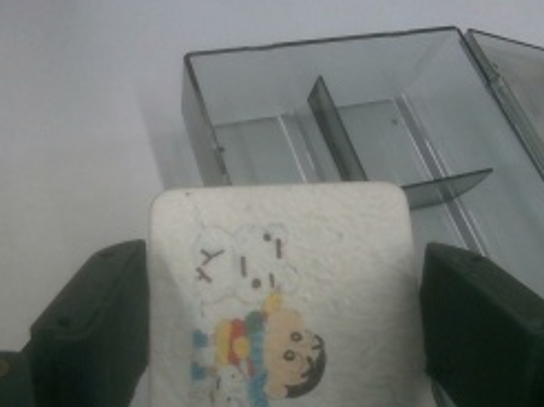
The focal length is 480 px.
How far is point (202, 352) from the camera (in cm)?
8.8
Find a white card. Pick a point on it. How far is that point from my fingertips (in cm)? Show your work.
Where the fingertips would meet: at (280, 271), depth ≈ 11.2 cm
White card: at (286, 363), depth ≈ 8.8 cm
Forward = object depth − fingertip depth = 8.8 − 11.2 = -2.4 cm
Right of the fingertips ≈ -0.1 cm
Down from the fingertips ≈ 1.6 cm
Total distance = √(forward² + right² + down²) = √((-2.4)² + (-0.1)² + 1.6²) = 2.9 cm
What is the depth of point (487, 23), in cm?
28.3
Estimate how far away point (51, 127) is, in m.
0.21
